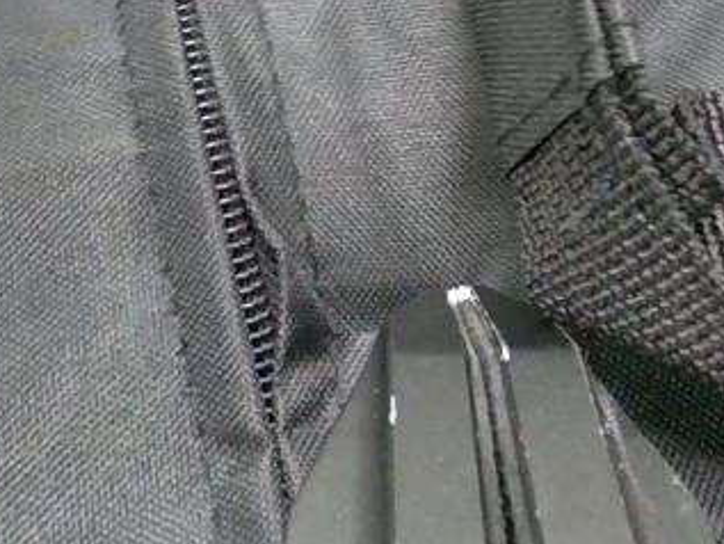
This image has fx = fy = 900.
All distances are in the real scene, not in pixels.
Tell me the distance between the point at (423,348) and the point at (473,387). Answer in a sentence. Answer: Going straight from the point at (423,348) to the point at (473,387) covers 0.6 centimeters.
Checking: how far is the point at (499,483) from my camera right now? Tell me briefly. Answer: The camera depth at the point at (499,483) is 6.8 centimeters.
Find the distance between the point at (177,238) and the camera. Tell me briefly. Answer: The point at (177,238) sits 10.5 centimeters from the camera.
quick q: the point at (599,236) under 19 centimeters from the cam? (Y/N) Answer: Y.
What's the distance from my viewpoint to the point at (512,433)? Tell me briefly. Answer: The point at (512,433) sits 7.1 centimeters from the camera.
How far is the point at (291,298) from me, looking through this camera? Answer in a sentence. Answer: From where the picture was taken, the point at (291,298) is about 9.9 centimeters away.
